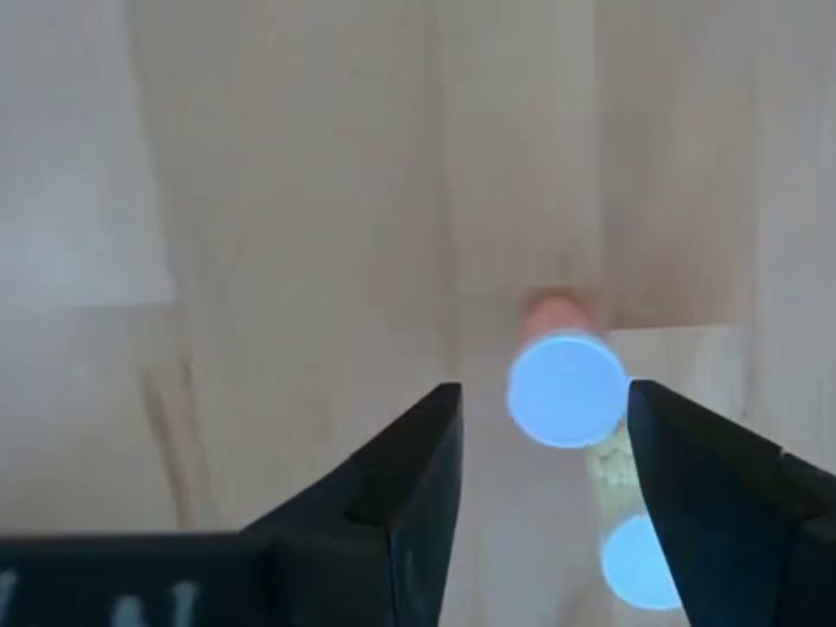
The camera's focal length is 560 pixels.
(1) How should the jaws travel relative to themselves to get to the white cap at (568, 387)? [centimetres] Use signs: + is left and up and forward.
Solution: -0.3, +0.3, +0.2
